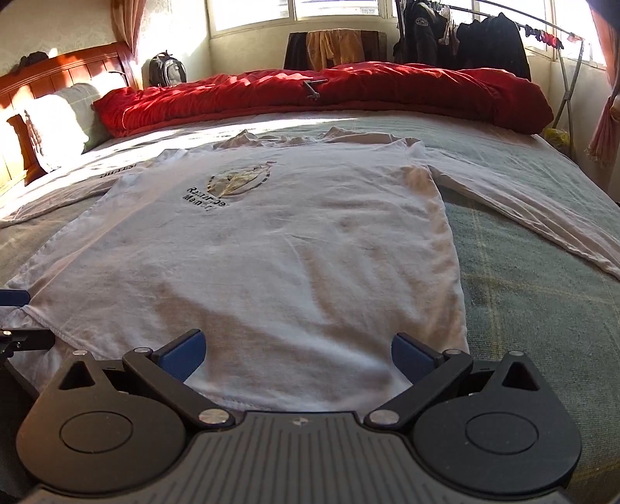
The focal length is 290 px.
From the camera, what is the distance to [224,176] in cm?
35.3

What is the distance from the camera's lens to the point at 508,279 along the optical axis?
0.593 ft

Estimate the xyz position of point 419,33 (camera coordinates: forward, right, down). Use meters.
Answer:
(1.033, 0.616, -1.212)

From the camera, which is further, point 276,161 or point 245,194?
point 276,161

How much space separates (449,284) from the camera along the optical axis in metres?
0.17

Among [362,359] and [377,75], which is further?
[377,75]

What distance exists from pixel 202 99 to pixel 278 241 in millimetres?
871

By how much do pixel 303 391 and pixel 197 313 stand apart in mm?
87

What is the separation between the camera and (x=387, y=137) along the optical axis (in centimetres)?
42.7

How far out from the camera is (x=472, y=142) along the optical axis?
465 millimetres

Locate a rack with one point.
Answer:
(572, 87)

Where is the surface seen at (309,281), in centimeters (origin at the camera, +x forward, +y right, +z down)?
(19.6, 0.6, 1.0)

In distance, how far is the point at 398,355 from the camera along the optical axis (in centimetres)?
12.3

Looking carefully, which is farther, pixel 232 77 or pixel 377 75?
pixel 232 77

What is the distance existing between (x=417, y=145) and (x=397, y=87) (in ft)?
1.41

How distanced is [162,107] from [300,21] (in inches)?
71.24

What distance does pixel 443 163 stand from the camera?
1.127 ft

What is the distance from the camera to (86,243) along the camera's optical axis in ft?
0.89
